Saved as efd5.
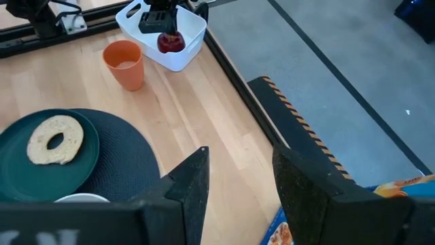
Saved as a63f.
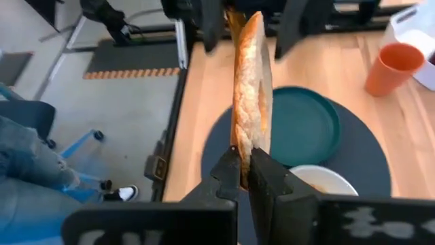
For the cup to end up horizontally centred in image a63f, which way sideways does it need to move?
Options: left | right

left

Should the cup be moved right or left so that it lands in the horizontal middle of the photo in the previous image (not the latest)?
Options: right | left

right

